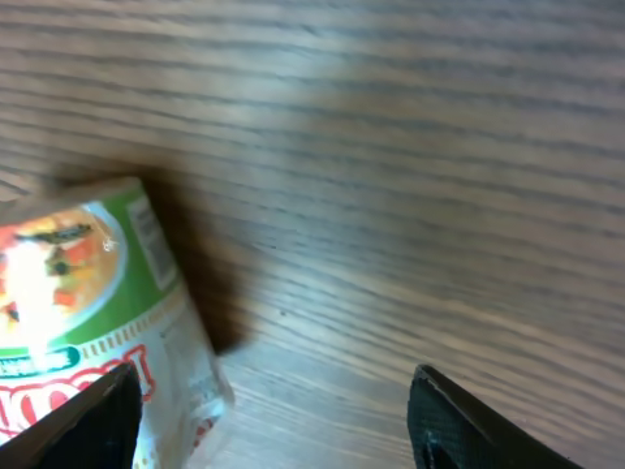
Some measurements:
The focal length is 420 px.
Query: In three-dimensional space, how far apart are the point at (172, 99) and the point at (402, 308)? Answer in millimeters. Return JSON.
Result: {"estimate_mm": 125}
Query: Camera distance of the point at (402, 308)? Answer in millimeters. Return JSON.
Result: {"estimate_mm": 183}
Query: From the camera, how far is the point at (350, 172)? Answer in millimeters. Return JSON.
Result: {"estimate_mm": 158}
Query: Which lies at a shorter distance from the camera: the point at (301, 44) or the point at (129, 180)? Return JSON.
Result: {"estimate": "point at (301, 44)"}
